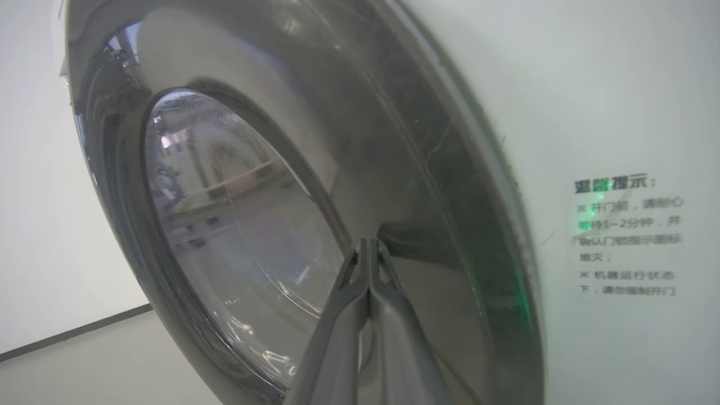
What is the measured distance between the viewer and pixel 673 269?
0.222ft

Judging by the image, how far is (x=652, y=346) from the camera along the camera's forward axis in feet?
0.25

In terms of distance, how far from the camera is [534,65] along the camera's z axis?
0.231 ft

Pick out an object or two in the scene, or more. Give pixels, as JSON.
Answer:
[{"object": "washing machine door", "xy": [405, 169]}, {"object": "glass window", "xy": [225, 213]}]

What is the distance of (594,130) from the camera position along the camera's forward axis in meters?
0.07

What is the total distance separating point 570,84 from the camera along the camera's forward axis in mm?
68

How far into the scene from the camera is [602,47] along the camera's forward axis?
0.06m
